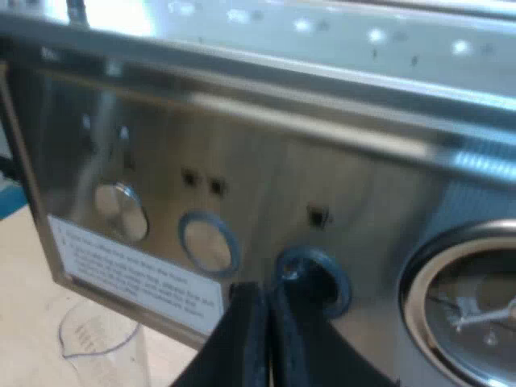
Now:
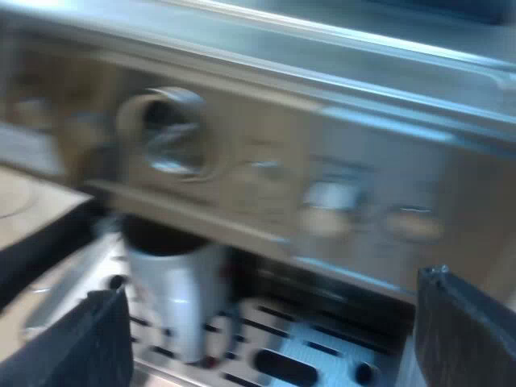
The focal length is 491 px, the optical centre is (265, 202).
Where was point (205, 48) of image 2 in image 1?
out of view
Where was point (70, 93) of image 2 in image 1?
[326, 209]
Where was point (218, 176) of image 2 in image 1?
out of view
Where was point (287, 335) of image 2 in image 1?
out of view
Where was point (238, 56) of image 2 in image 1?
out of view
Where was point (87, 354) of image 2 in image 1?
on the gripper
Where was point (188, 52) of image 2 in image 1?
out of view
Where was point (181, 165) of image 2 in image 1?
out of view
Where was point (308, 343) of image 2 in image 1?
out of view
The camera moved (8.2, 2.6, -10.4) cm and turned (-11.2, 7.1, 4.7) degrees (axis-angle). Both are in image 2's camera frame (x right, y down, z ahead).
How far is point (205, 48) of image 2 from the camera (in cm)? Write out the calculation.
In image 1: out of view, so can't triangulate
Depth by eye: about 18.2 cm
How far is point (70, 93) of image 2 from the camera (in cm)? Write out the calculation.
In image 1: (326, 209)
Lens distortion: small
Without the rotation = (326, 209) rotated by (11.2, -7.1, -4.7) degrees = (262, 110)
Shift in x = 262 - 70 = 192 px
Pixels from centre = 262 - 265 = -3 px
Depth = (focal length * move right - pixels from centre * move ahead) / shift = (491 * 8.2 - (-3) * (-10.4)) / 192 = (4026.2 - 31.2) / 192 = 3995 / 192 = 20.8 cm
